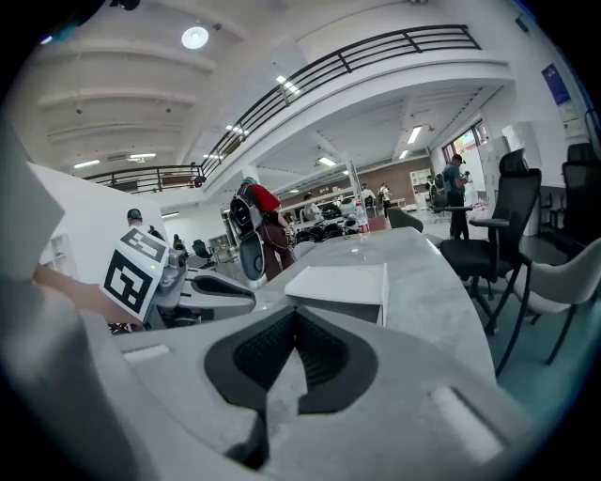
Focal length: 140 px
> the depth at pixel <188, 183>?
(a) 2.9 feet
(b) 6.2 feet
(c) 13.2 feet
c
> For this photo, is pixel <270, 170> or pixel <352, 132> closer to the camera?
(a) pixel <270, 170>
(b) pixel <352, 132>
b
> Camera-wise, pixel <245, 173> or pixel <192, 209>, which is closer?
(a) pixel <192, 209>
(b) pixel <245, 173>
b
